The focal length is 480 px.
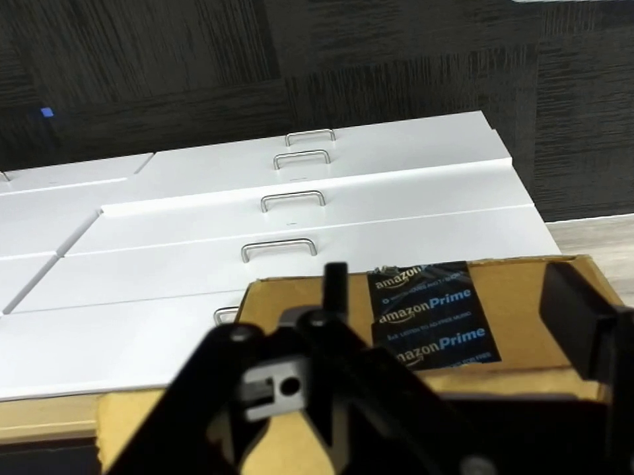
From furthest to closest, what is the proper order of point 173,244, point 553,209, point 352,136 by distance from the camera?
1. point 553,209
2. point 352,136
3. point 173,244

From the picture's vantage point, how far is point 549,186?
1222 millimetres

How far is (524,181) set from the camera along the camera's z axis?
1.222 metres

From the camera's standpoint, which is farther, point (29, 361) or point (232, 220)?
point (232, 220)

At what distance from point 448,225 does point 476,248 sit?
0.233ft

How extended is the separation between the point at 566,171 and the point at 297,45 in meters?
0.739

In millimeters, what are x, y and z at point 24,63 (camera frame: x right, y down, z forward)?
(-684, -411, 1202)

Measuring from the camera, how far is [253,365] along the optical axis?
10.8 cm

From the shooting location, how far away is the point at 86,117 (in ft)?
4.149

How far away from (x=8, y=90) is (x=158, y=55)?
1.323ft

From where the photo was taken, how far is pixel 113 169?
3.710 feet

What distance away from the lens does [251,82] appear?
1158mm

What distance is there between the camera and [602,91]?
108.3 centimetres

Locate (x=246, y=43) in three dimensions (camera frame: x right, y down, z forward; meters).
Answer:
(-0.156, -0.438, 1.111)

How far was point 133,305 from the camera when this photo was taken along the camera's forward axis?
2.253 ft

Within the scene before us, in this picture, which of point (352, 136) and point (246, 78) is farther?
point (246, 78)

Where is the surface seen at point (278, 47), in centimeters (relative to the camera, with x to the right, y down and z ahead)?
(-8.5, -43.1, 110.6)

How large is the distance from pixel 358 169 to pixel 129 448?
32.58 inches

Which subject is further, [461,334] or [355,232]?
[355,232]

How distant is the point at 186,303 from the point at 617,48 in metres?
1.054

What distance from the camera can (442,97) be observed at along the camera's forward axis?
1126mm

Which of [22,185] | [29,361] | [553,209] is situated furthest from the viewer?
[553,209]
